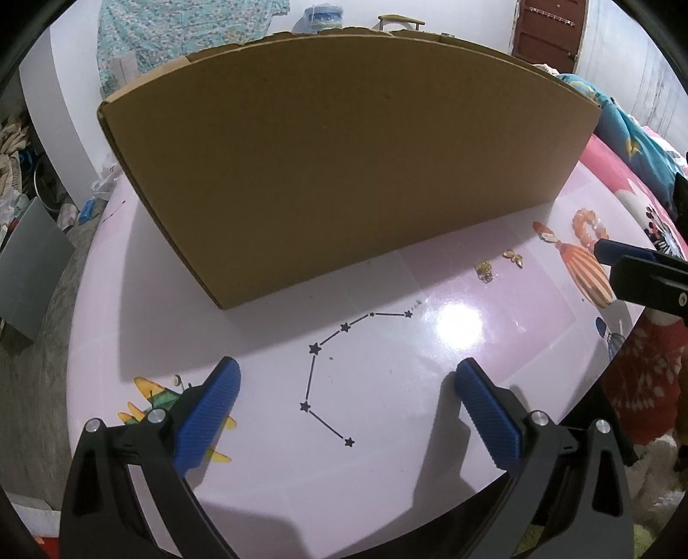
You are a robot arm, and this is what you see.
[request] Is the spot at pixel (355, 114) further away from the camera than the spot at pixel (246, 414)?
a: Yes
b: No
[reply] b
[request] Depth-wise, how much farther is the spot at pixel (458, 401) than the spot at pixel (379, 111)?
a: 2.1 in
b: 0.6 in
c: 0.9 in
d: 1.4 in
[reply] d
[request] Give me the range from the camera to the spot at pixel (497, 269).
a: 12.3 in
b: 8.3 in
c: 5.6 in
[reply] c
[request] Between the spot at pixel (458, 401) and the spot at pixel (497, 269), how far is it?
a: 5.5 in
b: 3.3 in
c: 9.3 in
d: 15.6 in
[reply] b
